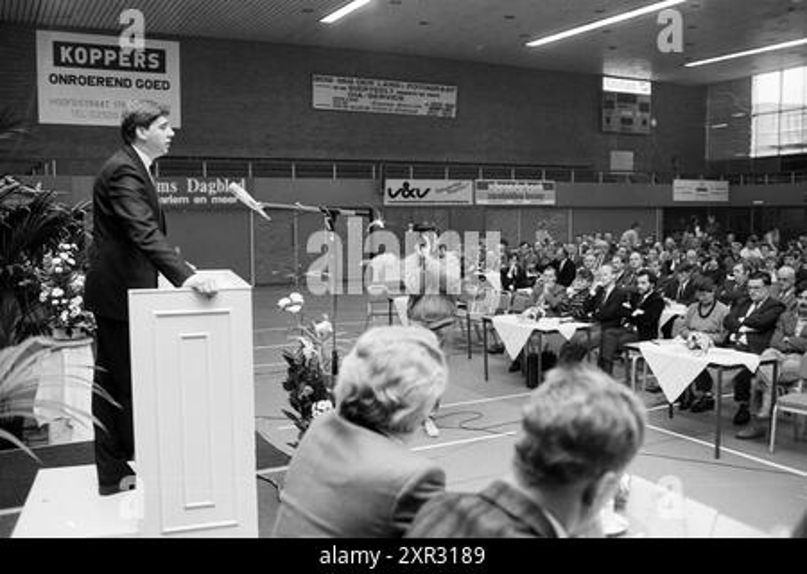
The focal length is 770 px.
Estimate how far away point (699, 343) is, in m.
6.566
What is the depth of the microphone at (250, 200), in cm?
402.1
